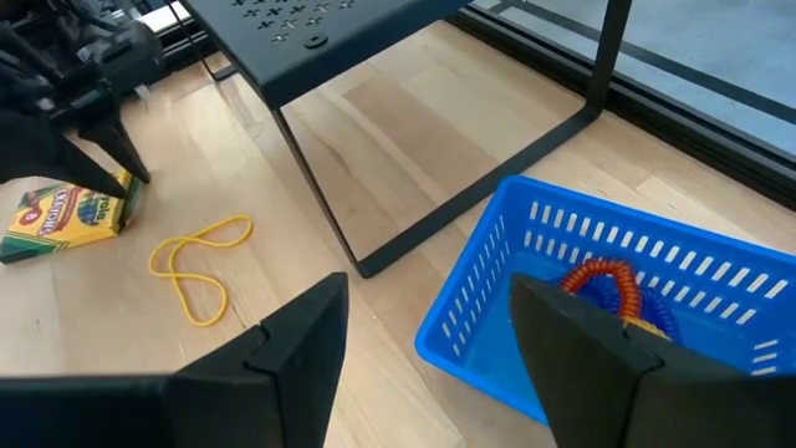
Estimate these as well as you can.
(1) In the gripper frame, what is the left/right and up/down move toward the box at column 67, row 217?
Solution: Left: 28.9 centimeters / down: 5.9 centimeters
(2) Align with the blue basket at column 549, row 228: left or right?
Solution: Right
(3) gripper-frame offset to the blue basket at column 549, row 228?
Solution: Right: 7.7 centimeters / down: 2.9 centimeters / forward: 12.0 centimeters
